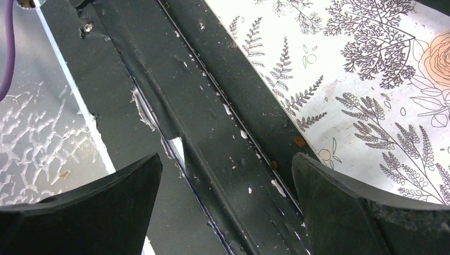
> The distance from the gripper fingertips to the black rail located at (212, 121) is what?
5.0 cm
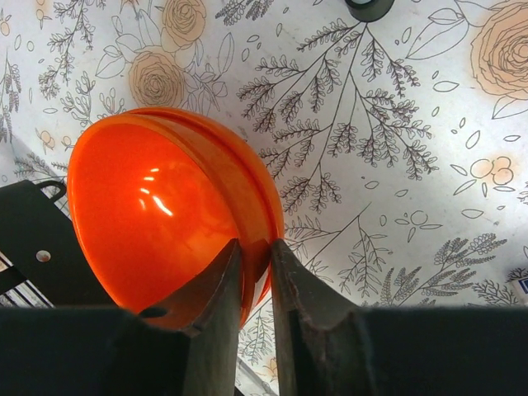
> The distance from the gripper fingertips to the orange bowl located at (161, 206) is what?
7.7 cm
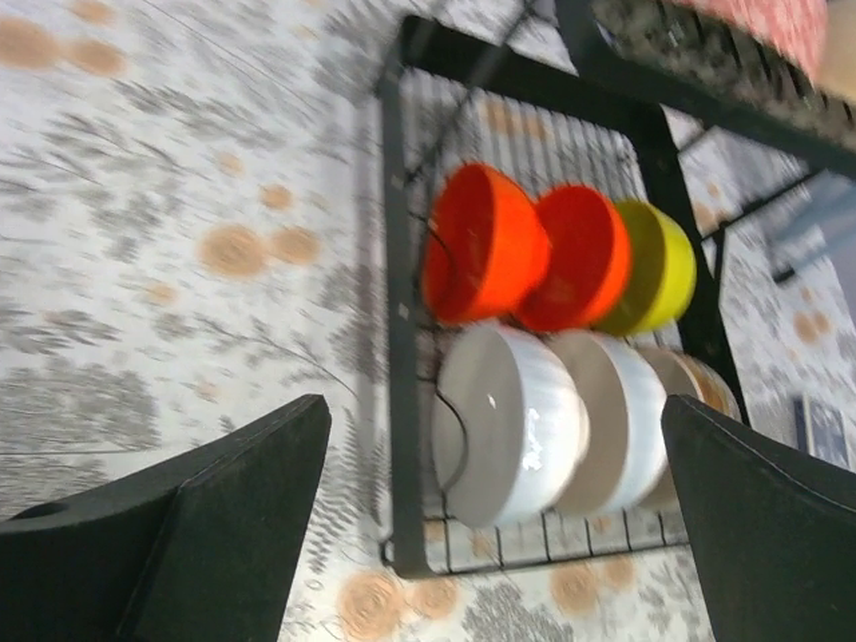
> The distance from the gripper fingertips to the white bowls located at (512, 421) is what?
15.5 cm
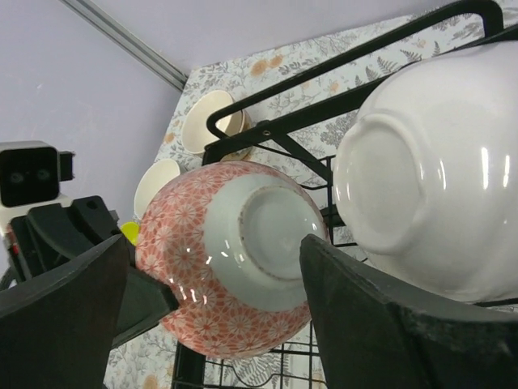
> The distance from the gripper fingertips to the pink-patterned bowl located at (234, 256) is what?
1.3 cm
